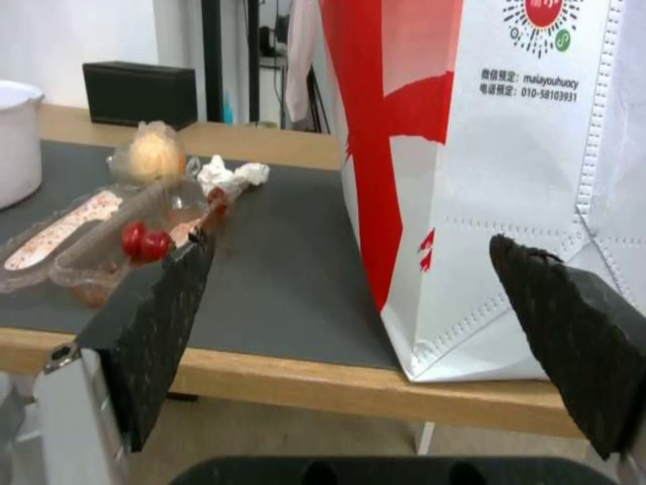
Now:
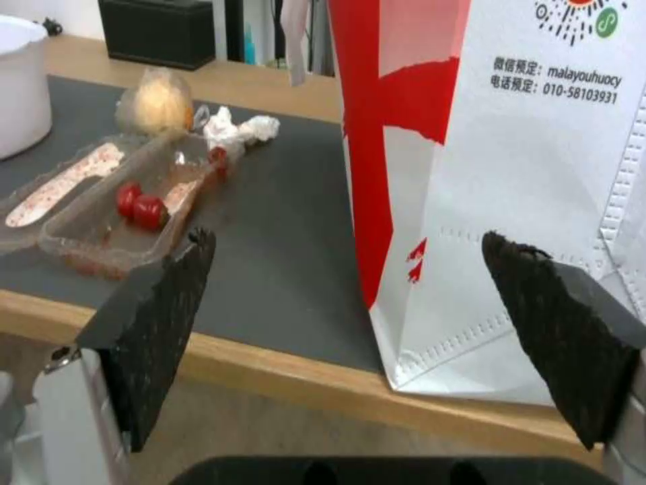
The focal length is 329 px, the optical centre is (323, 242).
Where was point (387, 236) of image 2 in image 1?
[398, 233]
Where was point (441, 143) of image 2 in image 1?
[443, 143]
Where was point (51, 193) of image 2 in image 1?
[52, 237]
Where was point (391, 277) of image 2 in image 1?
[402, 273]
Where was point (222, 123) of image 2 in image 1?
[217, 169]
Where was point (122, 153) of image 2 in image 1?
[121, 199]
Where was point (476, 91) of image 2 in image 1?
[469, 98]
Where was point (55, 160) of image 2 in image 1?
[51, 210]
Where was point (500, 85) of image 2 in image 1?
[487, 91]
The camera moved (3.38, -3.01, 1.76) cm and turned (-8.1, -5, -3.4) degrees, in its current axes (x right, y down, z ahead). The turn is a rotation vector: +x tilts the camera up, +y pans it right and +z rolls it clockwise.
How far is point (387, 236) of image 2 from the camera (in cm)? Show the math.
In image 1: (398, 233)
Lens distortion: small
With the camera's turn undone = (398, 233) rotated by (8.1, 5, 3.4) degrees = (432, 191)
Shift in x = 432 - 387 = 45 px
Pixels from centre = 432 - 323 = 109 px
Depth = (focal length × move right - pixels from centre × move ahead) / shift = (329 × 3.38 - 109 × 1.76) / 45 = (1112.02 - 191.84) / 45 = 920.18 / 45 = 20.4 cm
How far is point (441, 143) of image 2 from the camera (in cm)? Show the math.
In image 1: (443, 143)
Lens distortion: small, but non-square pixels can throw off triangulation
Depth by eye ≈ 16.8 cm
